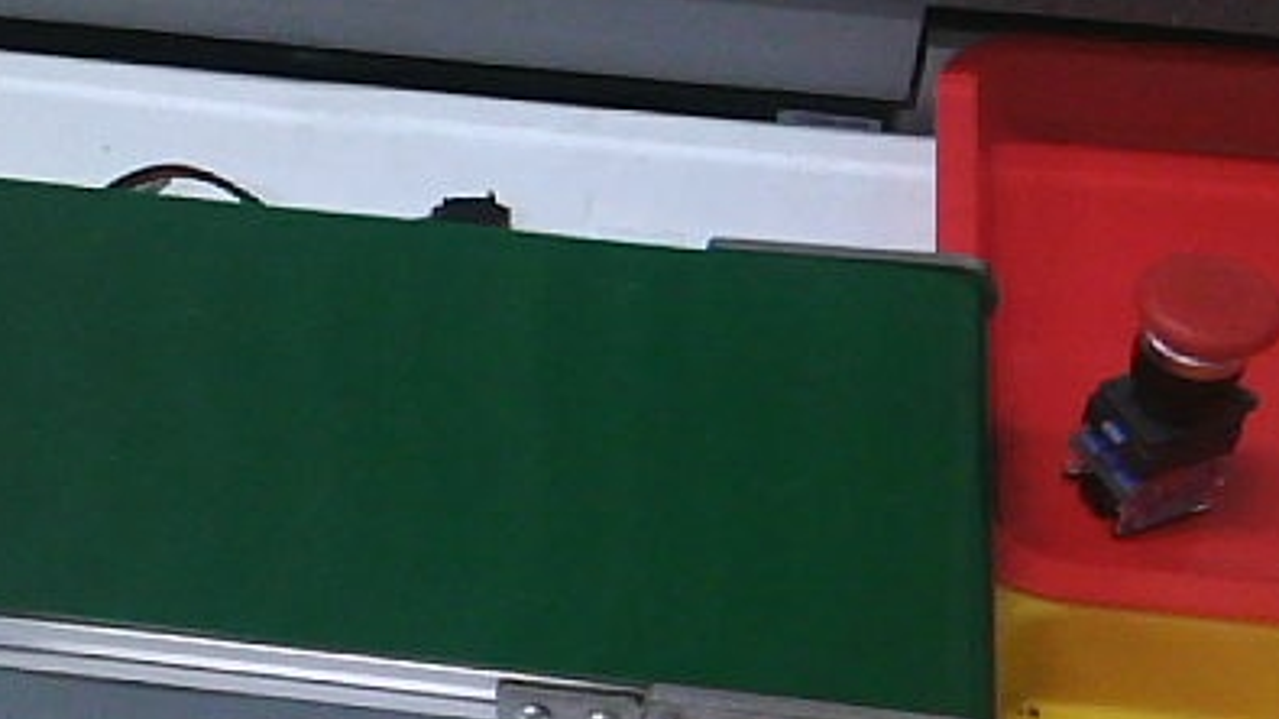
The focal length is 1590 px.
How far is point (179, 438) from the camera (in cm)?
39.6
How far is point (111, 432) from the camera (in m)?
0.397
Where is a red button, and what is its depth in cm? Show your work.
Location: (1209, 309)
Opposite edges: (1157, 343), (1264, 275)
Size in the image = sqrt((1264 - 1157)^2 + (343 - 275)^2) = 127 px
Physical size: about 3.5 cm
Depth = focal length * physical size / size in the image = 1590 * 3.5 / 127 = 43.8 cm
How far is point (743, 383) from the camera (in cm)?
40.9
